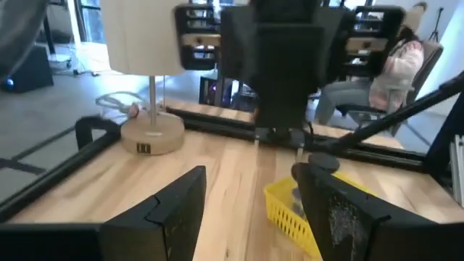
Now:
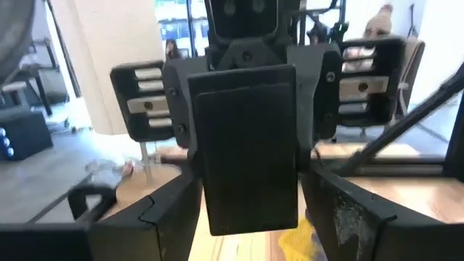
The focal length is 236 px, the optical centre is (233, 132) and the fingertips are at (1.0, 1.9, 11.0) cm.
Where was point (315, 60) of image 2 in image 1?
[334, 19]
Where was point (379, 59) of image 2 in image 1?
[384, 25]
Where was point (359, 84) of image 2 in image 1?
[364, 42]
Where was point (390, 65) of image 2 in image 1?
[391, 31]
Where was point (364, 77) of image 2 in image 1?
[369, 37]
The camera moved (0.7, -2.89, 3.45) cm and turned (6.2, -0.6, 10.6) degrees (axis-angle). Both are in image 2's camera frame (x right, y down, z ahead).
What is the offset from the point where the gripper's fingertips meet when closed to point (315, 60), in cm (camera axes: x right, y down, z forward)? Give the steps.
In image 1: (334, 19)
Lens distortion: small
With the camera's turn undone = (334, 19) rotated by (-6.2, 0.6, -10.6) degrees = (313, 33)
Shift in y = 33 - 60 = -27 px
Pixels from centre = 33 - 132 = -99 px
Depth = (focal length * move down - pixels from centre * move ahead) / shift = (236 * (-2.89) - (-99) * 3.45) / (-27) = (-682.04 - (-341.55)) / (-27) = -340.49 / (-27) = 12.6 cm
Right of the camera = (x - centre x) * depth / focal length = (315 - 233) * 12.6 / 236 = 4.4 cm
Down from the camera = (y - centre y) * depth / focal length = (60 - 132) * 12.6 / 236 = -3.8 cm
From the fingertips = (right, down, depth) - fingertips = (4.4, -3.8, 12.6) - (1.0, 1.9, 11.0) = (3.4, -5.7, 1.6) cm
Between the fingers? no
